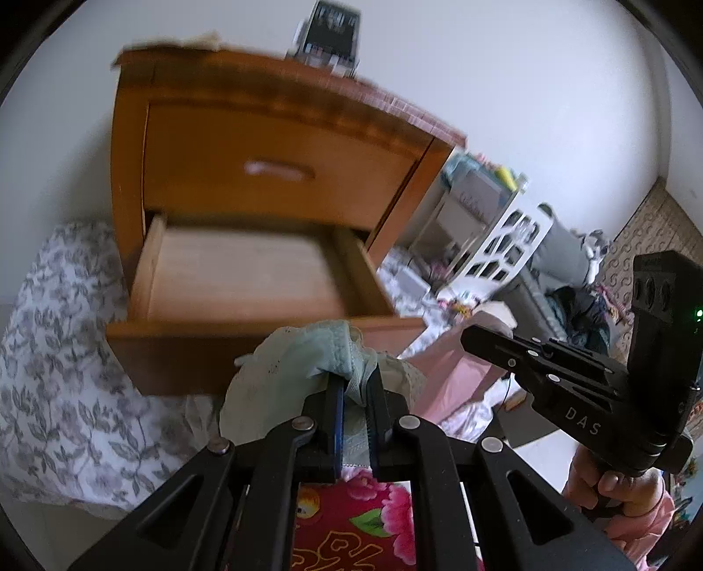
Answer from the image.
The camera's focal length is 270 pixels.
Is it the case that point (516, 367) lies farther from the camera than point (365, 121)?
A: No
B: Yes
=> A: No
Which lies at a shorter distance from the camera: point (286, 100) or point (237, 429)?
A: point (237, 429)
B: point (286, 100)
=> A: point (237, 429)
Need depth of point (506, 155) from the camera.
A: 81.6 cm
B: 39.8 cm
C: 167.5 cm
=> A: 81.6 cm
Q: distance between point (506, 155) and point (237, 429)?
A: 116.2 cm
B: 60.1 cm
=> A: 116.2 cm
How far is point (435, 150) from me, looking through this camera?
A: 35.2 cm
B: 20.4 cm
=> A: 35.2 cm
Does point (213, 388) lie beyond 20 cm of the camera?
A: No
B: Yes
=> B: Yes
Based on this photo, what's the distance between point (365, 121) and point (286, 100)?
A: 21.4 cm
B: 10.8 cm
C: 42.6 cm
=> B: 10.8 cm
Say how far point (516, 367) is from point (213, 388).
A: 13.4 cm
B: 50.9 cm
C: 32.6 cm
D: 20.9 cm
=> C: 32.6 cm
